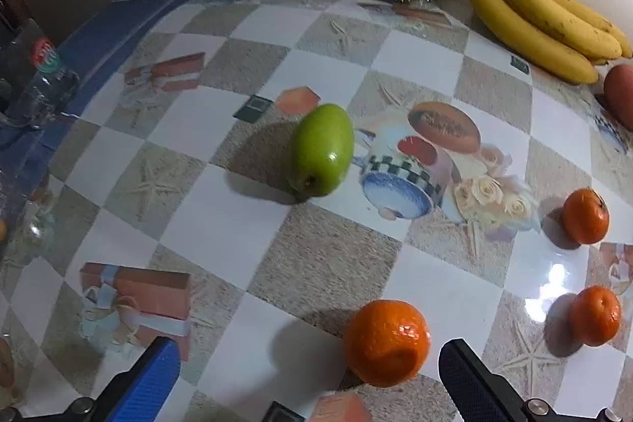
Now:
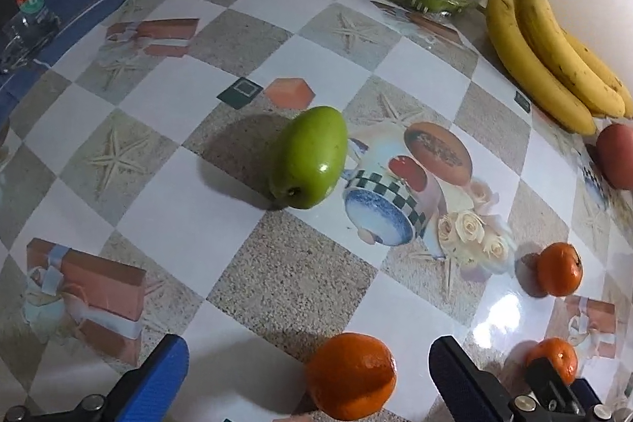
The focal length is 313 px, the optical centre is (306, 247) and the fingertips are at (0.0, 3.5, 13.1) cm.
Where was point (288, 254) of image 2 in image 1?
[316, 240]
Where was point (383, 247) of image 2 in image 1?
[404, 221]
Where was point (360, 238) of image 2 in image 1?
[381, 216]
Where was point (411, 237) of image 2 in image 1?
[430, 208]
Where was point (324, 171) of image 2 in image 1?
[333, 158]
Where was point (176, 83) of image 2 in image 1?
[195, 111]
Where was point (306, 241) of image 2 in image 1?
[331, 226]
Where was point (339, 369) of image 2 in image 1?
[371, 337]
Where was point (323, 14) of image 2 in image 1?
[314, 25]
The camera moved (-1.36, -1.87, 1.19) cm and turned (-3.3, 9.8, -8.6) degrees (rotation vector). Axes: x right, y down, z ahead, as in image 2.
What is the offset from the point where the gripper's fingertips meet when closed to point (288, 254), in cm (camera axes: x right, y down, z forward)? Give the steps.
In image 1: (316, 240)
Lens distortion: small
With the camera's turn undone = (316, 240) rotated by (3.3, -9.8, 8.6) degrees = (265, 219)
Disparity in y = 219 - 254 = -35 px
Pixels from centre = 219 - 247 = -28 px
Depth = (focal length * move down - pixels from centre * move ahead) / disparity = (313 * (-1.87) - (-28) * 1.19) / (-35) = (-585.31 - (-33.32)) / (-35) = -551.99 / (-35) = 15.8 cm
Right of the camera = (x - centre x) * depth / focal length = (288 - 306) * 15.8 / 313 = -0.9 cm
Down from the camera = (y - centre y) * depth / focal length = (254 - 247) * 15.8 / 313 = 0.4 cm
Offset = (right, down, depth) - fingertips = (-0.9, 0.4, 15.8) - (0.0, 3.5, 13.1) = (-0.9, -3.1, 2.7) cm
Would closing now pinch that exact spot? no
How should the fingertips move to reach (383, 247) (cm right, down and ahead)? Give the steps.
In image 1: (404, 221)
Lens distortion: small
With the camera's turn undone = (404, 221) rotated by (3.3, -9.8, 8.6) degrees = (352, 215)
Disparity in y = 215 - 247 = -32 px
Pixels from centre = 215 - 247 = -32 px
Depth = (focal length * move down - pixels from centre * move ahead) / disparity = (313 * (-1.87) - (-32) * 1.19) / (-32) = (-585.31 - (-38.08)) / (-32) = -547.23 / (-32) = 17.1 cm
Right of the camera = (x - centre x) * depth / focal length = (383 - 306) * 17.1 / 313 = 4.2 cm
Down from the camera = (y - centre y) * depth / focal length = (247 - 247) * 17.1 / 313 = 0.0 cm
Offset = (right, down, depth) - fingertips = (4.2, 0.0, 17.1) - (0.0, 3.5, 13.1) = (4.2, -3.5, 4.0) cm
Would closing now pinch that exact spot? no
